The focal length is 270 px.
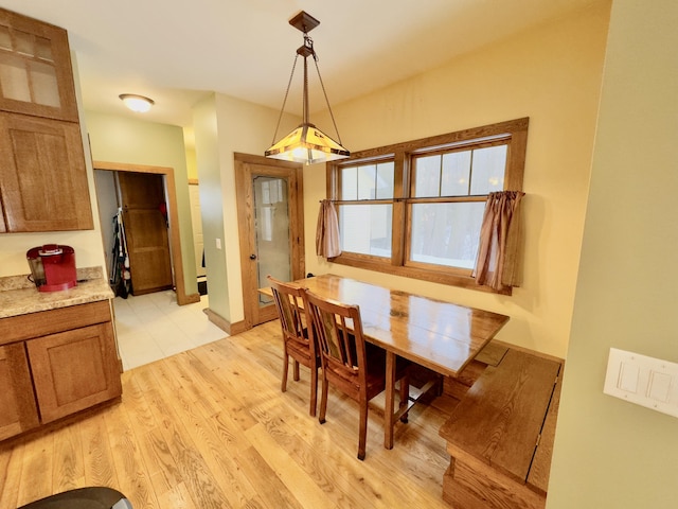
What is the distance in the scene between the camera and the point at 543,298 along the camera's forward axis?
2021 mm

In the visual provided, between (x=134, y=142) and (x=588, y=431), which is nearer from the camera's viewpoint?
(x=588, y=431)

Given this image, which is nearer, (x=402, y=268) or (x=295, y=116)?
(x=402, y=268)

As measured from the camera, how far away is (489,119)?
7.06 ft

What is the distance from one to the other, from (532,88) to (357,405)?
2680 millimetres

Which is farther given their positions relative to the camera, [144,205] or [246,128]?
[144,205]

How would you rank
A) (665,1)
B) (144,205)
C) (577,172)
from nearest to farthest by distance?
(665,1) < (577,172) < (144,205)

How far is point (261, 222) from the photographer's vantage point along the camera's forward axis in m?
3.52

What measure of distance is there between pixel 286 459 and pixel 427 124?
2.84 meters

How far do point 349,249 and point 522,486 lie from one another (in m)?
2.70

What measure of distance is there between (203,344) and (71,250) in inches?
61.4

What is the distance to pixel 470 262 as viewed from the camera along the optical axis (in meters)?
2.44

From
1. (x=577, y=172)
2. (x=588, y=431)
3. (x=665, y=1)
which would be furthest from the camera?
(x=577, y=172)

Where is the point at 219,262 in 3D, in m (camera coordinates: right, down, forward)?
(-1.45, 0.10, 3.33)

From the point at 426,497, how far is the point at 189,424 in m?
1.62

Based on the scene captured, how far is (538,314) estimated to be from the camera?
205cm

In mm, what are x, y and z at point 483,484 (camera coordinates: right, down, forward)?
(684, 1085, 1291)

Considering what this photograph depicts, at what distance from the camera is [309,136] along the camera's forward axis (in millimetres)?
1762

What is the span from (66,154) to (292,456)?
261 centimetres

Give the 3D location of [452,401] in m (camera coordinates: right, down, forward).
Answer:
(0.91, 1.17, 2.17)

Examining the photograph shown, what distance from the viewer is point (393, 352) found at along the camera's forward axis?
5.05ft

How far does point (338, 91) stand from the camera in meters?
2.94

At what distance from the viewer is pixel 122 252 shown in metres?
4.51
